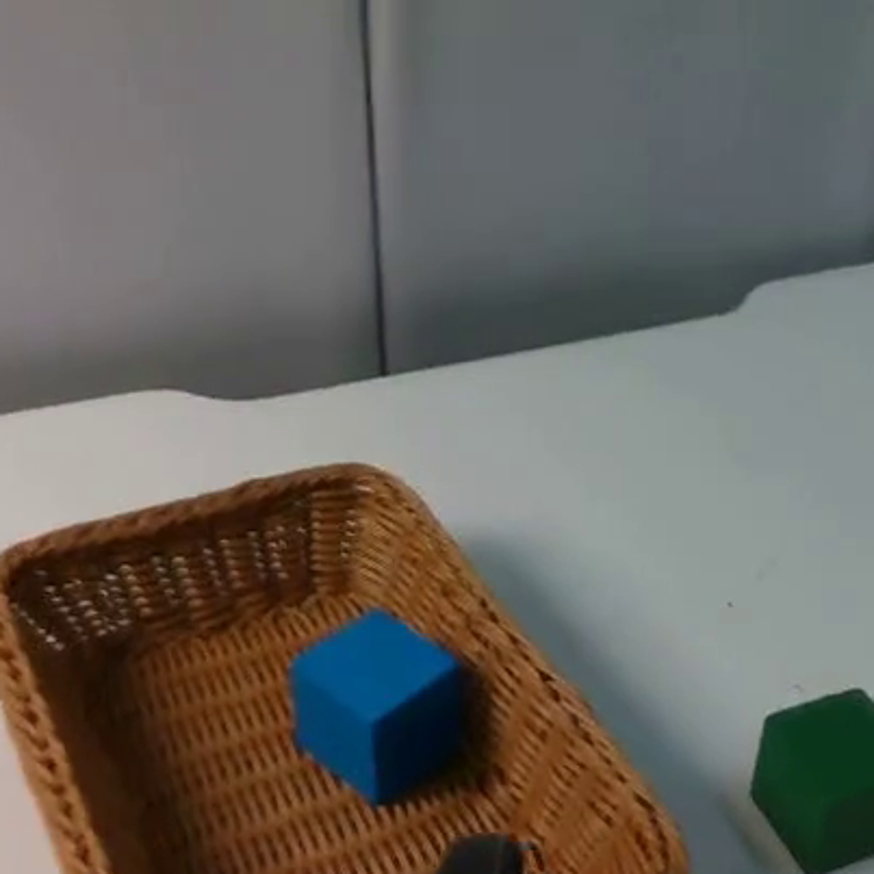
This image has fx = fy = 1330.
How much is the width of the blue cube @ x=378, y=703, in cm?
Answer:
I'd put it at 8.0 cm.
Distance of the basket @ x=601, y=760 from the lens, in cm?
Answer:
The camera is 51.0 cm from the basket @ x=601, y=760.
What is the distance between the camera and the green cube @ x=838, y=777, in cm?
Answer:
53.4 cm or so.
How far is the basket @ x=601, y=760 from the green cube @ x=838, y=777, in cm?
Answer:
That's roughly 9.9 cm.
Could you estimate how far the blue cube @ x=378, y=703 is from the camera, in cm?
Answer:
Roughly 52.9 cm from the viewpoint.
